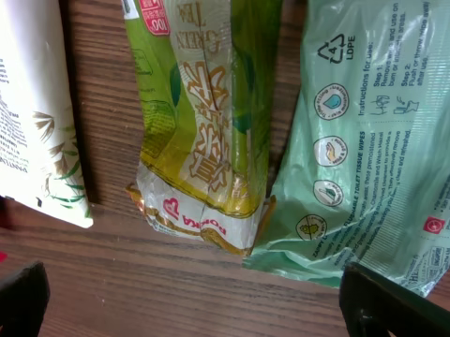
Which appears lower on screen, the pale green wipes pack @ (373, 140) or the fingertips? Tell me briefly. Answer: The fingertips are lower in the image.
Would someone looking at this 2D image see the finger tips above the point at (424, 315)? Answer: Yes.
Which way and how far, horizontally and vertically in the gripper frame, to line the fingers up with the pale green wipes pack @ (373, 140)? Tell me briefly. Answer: Move 2.5 inches to the right and 1.4 inches up.
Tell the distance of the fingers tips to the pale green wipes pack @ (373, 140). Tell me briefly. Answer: I estimate 3.1 inches.
